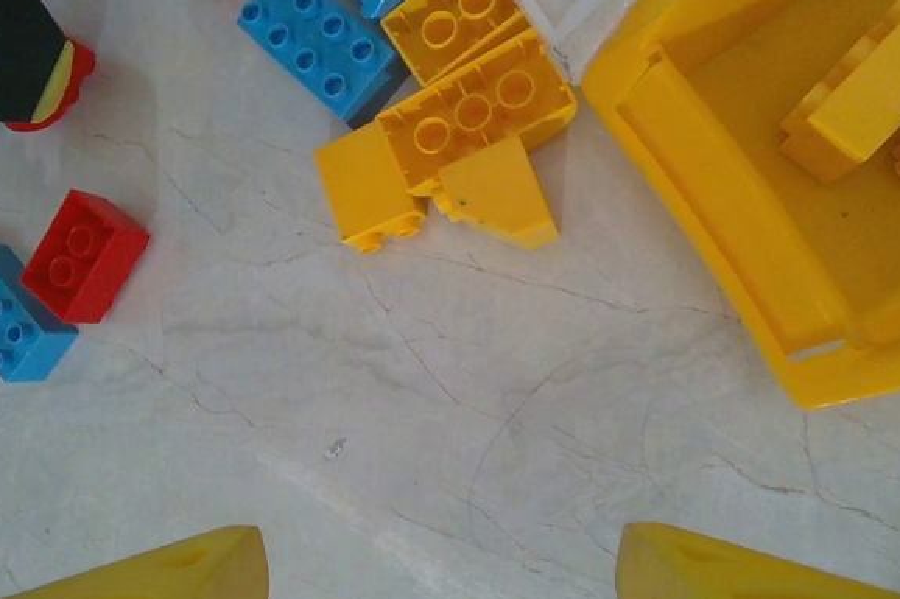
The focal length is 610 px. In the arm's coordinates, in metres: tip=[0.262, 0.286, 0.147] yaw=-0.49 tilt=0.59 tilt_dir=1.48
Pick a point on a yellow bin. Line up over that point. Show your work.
Yellow bin: at (864, 343)
Spot straight below the gripper: (533, 448)
Error right in the picture ≈ 0.091 m
Error up in the picture ≈ 0.034 m
Picture right, in the arm's axes = (cos(yaw), sin(yaw)) = (cos(-0.49), sin(-0.49)) = (0.882, -0.471)
Picture up, in the arm's axes = (-sin(yaw), cos(yaw)) = (0.471, 0.882)
Move = error right × picture right + error up × picture up = 0.091 × (0.882, -0.471) + 0.034 × (0.471, 0.882) = (0.096, -0.013) m
Target = tip + move = (0.262, 0.286) + (0.096, -0.013) = (0.358, 0.273) m
Length of the move = √(0.096² + (-0.013)²) = 0.097 m
Lined up before moving (within 0.02 m)? 0.097 ≥ 0.02, so no
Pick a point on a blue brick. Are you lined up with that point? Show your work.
Blue brick: at (21, 338)
Spot straight below the gripper: (533, 448)
Error right in the picture ≈ -0.214 m
Error up in the picture ≈ 0.044 m
Picture right, in the arm's axes = (cos(yaw), sin(yaw)) = (cos(-0.49), sin(-0.49)) = (0.882, -0.471)
Picture up, in the arm's axes = (-sin(yaw), cos(yaw)) = (0.471, 0.882)
Move = error right × picture right + error up × picture up = -0.214 × (0.882, -0.471) + 0.044 × (0.471, 0.882) = (-0.168, 0.140) m
Target = tip + move = (0.262, 0.286) + (-0.168, 0.140) = (0.094, 0.426) m
Length of the move = √((-0.168)² + 0.140²) = 0.219 m
Lined up (within 0.02 m)? 0.219 ≥ 0.02, so no
